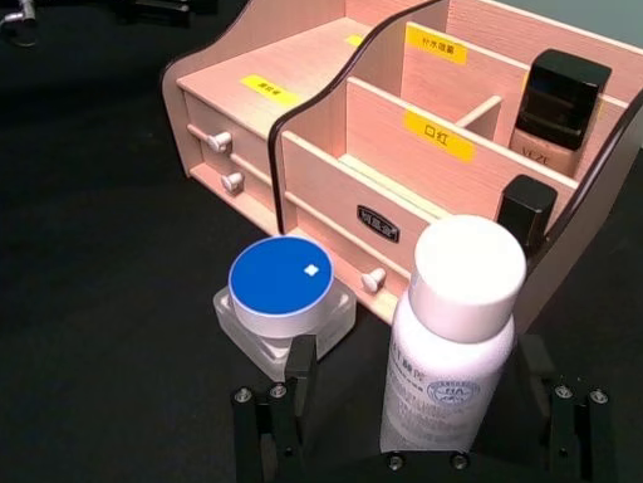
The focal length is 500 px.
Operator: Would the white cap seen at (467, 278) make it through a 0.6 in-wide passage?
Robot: no
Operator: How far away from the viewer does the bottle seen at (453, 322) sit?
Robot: 6.1 in
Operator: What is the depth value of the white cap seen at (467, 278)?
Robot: 6.0 in
